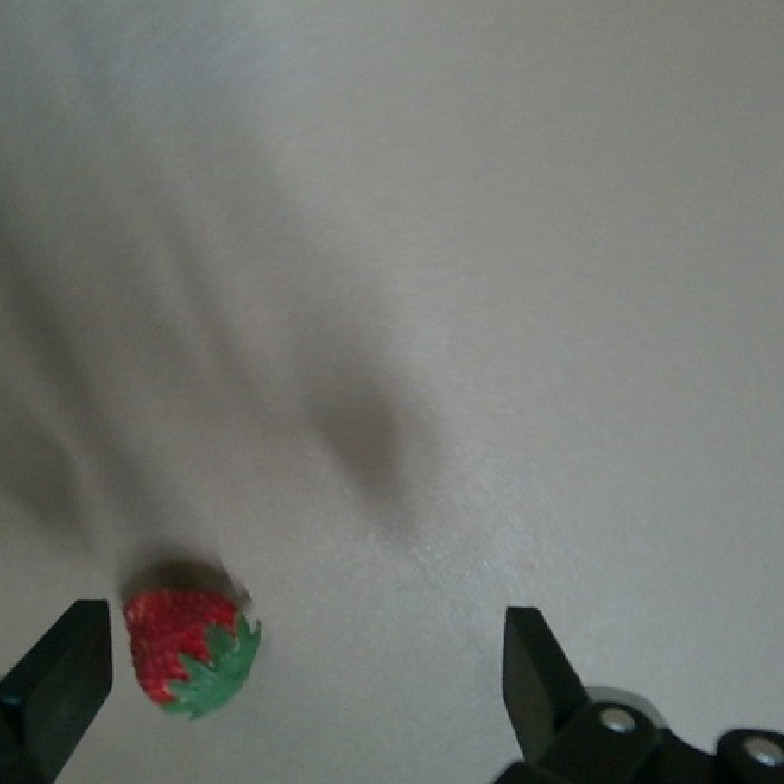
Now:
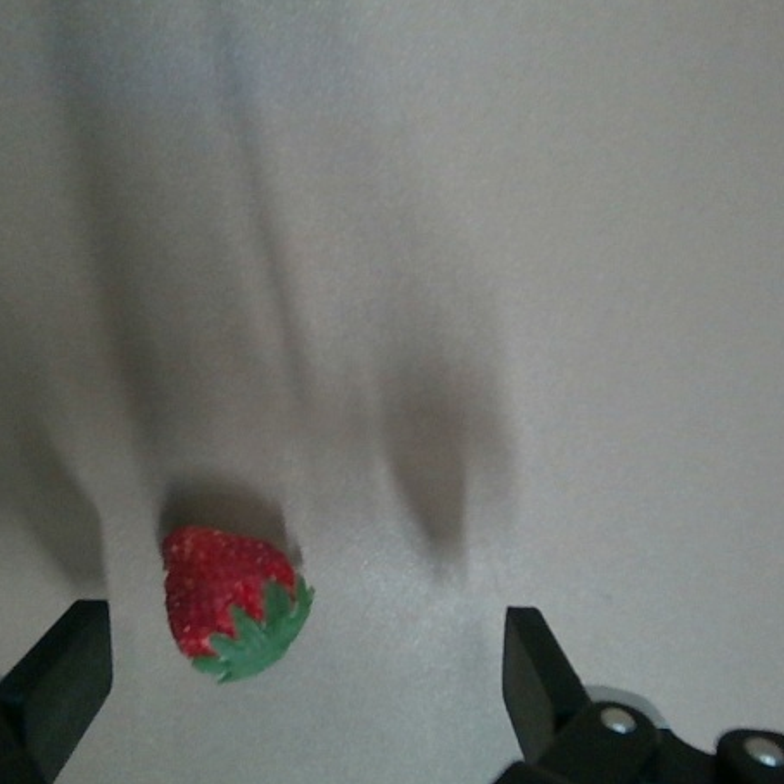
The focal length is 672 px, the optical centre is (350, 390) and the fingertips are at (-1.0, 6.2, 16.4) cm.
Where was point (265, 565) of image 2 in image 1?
[205, 613]
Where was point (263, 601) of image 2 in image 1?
[207, 644]
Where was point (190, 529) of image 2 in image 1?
[142, 594]
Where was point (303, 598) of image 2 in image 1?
[244, 633]
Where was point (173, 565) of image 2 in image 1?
[132, 629]
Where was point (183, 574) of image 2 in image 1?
[139, 636]
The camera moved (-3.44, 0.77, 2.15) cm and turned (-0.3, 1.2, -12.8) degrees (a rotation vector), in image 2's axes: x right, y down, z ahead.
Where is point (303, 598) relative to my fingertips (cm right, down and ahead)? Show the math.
Match in image 1: (244, 633)
Lens distortion: small
Corrected for the turn = (244, 633) rotated by (0.3, -1.2, 12.8) degrees = (179, 599)
Disparity in x = 179 - 303 = -124 px
Pixels from centre = 179 - 350 = -171 px
Depth = (focal length * move right - pixels from centre * move ahead) / disparity = (672 * (-3.44) - (-171) * 2.15) / (-124) = (-2311.68 - (-367.65)) / (-124) = -1944.03 / (-124) = 15.7 cm
Right of the camera = (x - centre x) * depth / focal length = (303 - 350) * 15.7 / 672 = -1.1 cm
Down from the camera = (y - centre y) * depth / focal length = (598 - 390) * 15.7 / 672 = 4.9 cm
From the fingertips = (right, down, depth) - fingertips = (-1.1, 4.9, 15.7) - (-1.0, 6.2, 16.4) = (-0.1, -1.3, -0.7) cm
Between the fingers? maybe
